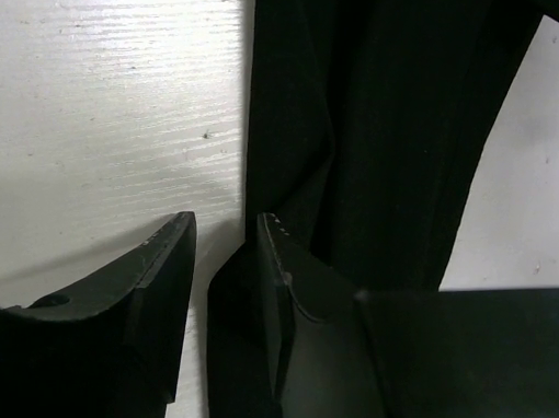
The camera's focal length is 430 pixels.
Question: Gripper aimed at the black fabric at (x=397, y=21), within 50 mm? (yes/no)
Answer: No

Question: Estimate how much forward motion is left before the fingertips come level with the black fabric at (x=397, y=21). Use millimeters. A rough figure will do.
Answer: 76

